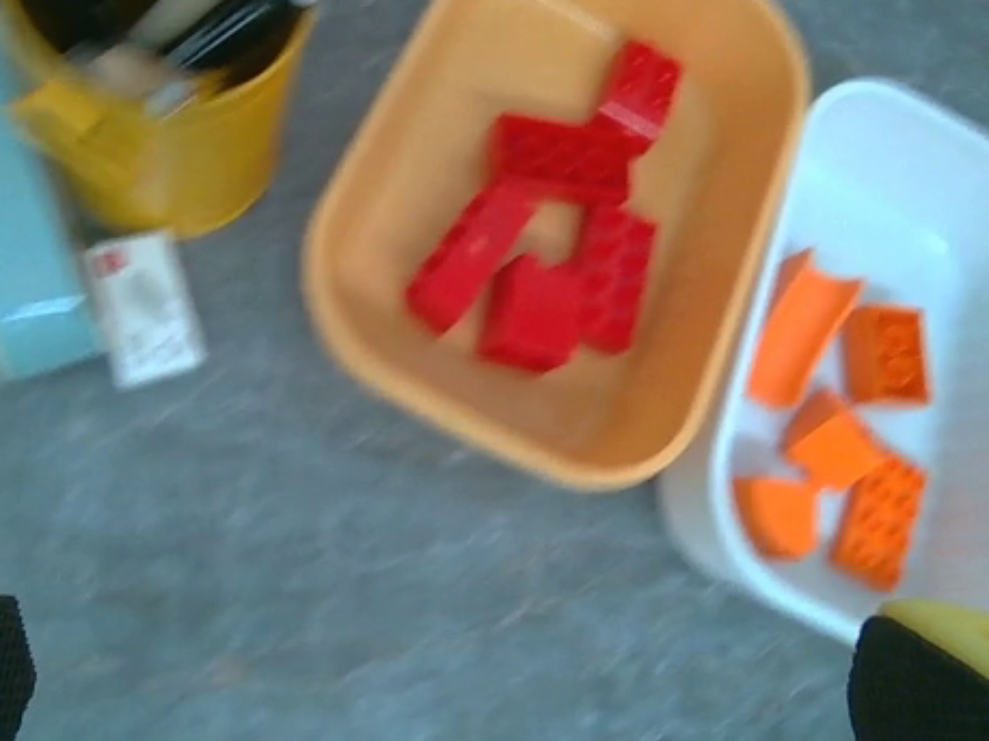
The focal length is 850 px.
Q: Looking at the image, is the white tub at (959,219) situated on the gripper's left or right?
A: Right
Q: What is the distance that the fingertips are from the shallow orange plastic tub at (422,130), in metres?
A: Approx. 0.318 metres
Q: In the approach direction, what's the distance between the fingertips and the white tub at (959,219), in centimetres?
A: Approx. 35.0 centimetres
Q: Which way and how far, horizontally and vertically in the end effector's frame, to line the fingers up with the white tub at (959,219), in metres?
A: Right by 0.266 metres and down by 0.067 metres
